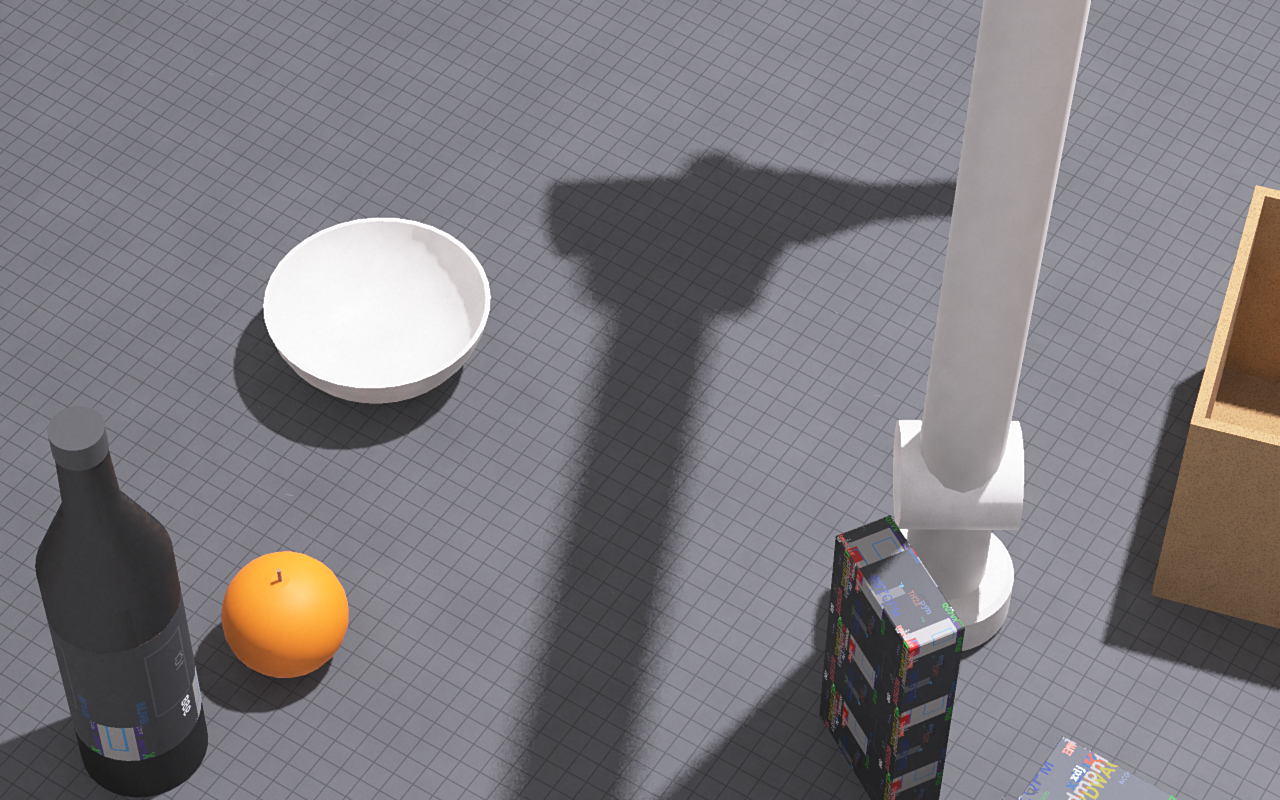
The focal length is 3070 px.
**Estimate the distance that separates the bowl @ (377, 309) and the bottle @ (117, 622). (Unit: centimetres)**
43 centimetres

**Depth reading at the bottle @ (117, 622) (centimetres)?**
168 centimetres

**Give me the range from the camera to the bowl @ (377, 309). (Unit: centimetres)**
205 centimetres

**Need depth of the spot at (1139, 24) from the camera. (Unit: centimetres)**
224 centimetres

**At what distance from the camera does the box @ (889, 664) appear (centimetres)?**
170 centimetres

